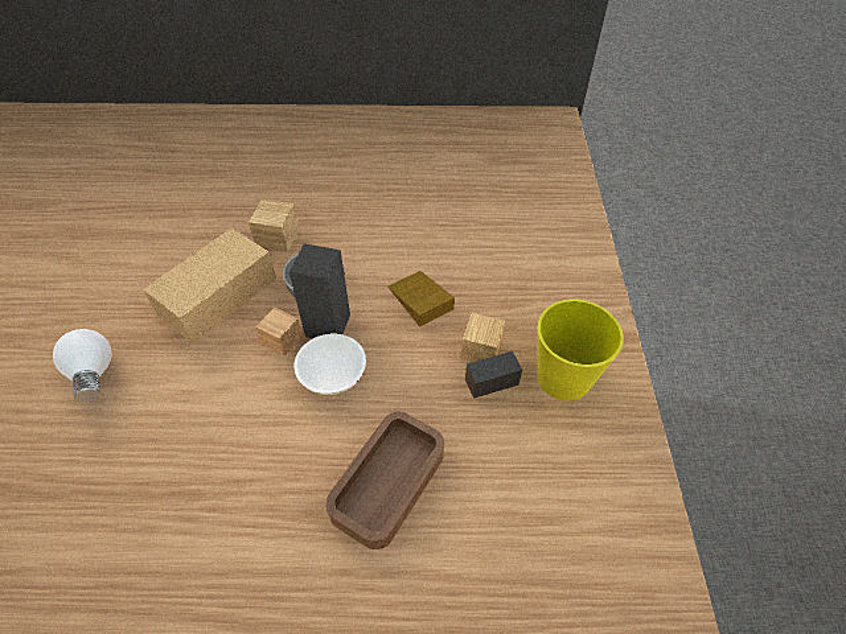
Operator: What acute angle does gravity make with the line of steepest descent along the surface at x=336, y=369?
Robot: Approximately 90°
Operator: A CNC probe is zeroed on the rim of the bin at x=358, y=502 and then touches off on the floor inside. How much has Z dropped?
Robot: Approximately 1.8 cm
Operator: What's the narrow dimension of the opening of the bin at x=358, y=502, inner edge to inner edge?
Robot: Approximately 5.4 cm
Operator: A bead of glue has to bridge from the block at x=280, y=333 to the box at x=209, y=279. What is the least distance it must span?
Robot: Approximately 6.0 cm
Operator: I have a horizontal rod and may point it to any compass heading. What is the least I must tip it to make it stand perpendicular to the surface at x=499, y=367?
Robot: Approximately 89°
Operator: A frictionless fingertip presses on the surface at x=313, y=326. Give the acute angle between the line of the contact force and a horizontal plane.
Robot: Approximately 0°
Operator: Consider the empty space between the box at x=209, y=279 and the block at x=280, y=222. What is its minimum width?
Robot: Approximately 2.2 cm
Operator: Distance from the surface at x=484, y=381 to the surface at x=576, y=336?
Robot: Approximately 12.2 cm
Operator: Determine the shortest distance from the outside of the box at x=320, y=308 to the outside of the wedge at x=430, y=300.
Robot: Approximately 6.3 cm
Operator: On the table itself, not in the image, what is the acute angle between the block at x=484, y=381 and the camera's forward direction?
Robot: Approximately 71°
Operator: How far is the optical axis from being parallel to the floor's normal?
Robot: Approximately 38°
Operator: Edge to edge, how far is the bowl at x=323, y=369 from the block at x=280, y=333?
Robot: Approximately 2.5 cm
